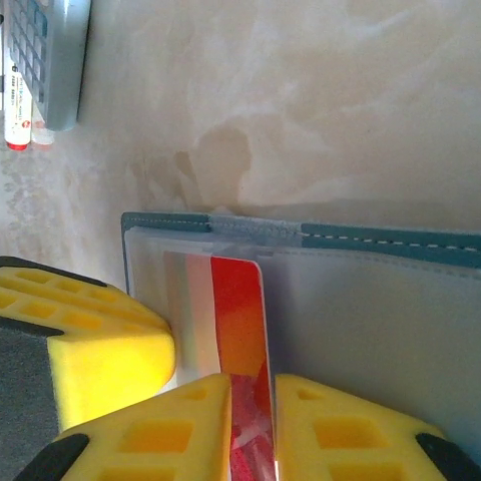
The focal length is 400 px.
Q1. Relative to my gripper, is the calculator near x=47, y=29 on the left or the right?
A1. left

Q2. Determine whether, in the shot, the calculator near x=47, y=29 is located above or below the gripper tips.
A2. above

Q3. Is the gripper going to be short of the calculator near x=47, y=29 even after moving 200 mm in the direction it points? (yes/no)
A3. no

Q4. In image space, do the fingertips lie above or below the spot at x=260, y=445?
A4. above

